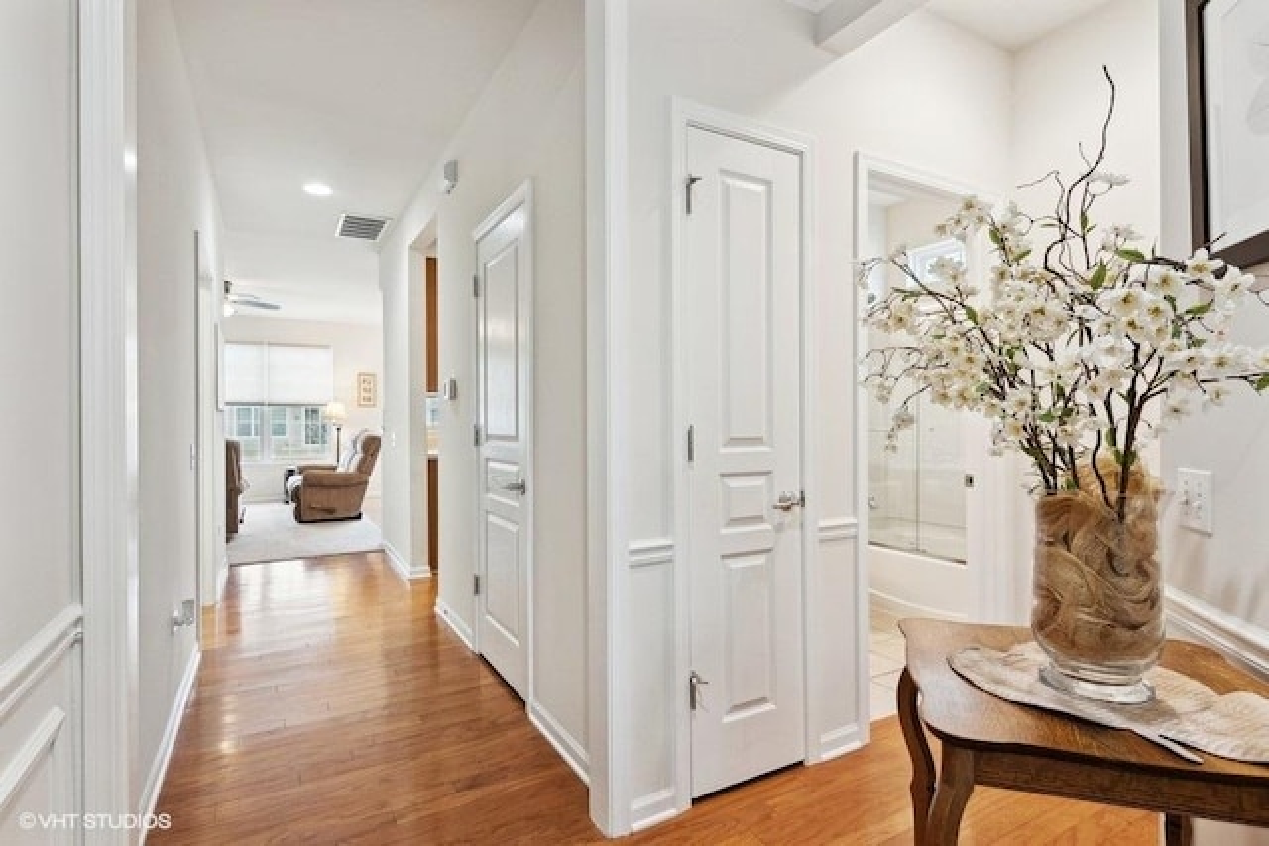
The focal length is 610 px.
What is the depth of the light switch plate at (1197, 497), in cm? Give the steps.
Edge pixels: (1195, 468), (1194, 531)
True size ≈ 12.7 cm
Size in the image = √((1195 − 1194)² + (531 − 468)²) = 63 px
Depth = focal length × true size / size in the image = 610 × 12.7 / 63 = 123.0 cm
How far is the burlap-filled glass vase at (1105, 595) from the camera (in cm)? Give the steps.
Edge pixels: (1104, 456), (1102, 701)
True size ≈ 39.0 cm
Size in the image = √((1104 − 1102)² + (701 − 456)²) = 245 px
Depth = focal length × true size / size in the image = 610 × 39.0 / 245 = 97.1 cm
